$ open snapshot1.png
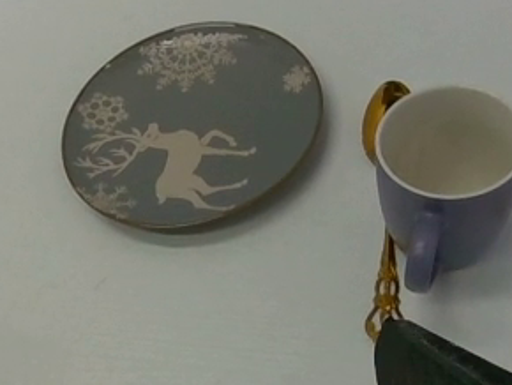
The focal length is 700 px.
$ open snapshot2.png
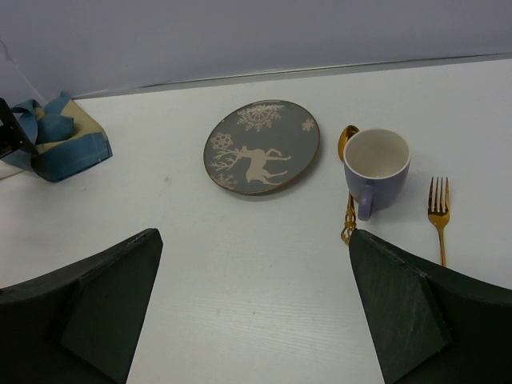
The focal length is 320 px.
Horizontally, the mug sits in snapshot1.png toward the right.
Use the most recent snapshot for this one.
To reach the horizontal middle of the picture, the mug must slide left.
